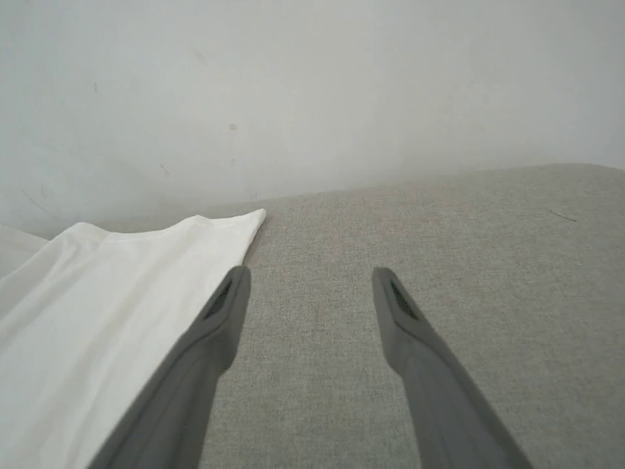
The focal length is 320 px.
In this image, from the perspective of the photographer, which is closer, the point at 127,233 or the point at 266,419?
the point at 266,419

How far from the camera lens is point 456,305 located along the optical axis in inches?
8.41

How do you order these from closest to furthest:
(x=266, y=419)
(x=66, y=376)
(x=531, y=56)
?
(x=266, y=419) → (x=66, y=376) → (x=531, y=56)

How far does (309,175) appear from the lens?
0.46 metres

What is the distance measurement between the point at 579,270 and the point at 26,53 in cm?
59.2

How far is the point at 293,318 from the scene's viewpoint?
0.22 meters

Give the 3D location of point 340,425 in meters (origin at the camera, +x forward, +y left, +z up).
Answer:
(0.169, -0.015, -0.101)

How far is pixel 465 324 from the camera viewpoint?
0.20 metres

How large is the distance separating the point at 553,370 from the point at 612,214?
0.571 feet

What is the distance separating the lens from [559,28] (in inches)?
12.54

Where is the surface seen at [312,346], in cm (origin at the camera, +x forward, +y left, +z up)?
(20.5, 0.1, -7.2)

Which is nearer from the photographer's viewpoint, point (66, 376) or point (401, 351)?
point (401, 351)

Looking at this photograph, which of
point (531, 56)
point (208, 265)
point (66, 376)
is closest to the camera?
point (66, 376)

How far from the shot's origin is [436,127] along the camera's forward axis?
40.5 cm

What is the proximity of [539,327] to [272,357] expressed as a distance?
16.6 centimetres

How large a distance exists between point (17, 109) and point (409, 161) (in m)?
0.53

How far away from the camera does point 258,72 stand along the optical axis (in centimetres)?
36.7

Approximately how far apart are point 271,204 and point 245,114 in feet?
0.44

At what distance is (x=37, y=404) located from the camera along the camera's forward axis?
0.664ft

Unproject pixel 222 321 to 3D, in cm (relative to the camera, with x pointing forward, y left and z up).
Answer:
(8.3, 2.3, -2.3)

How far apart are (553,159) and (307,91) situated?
34.1 centimetres

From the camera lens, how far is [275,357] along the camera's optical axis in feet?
0.67
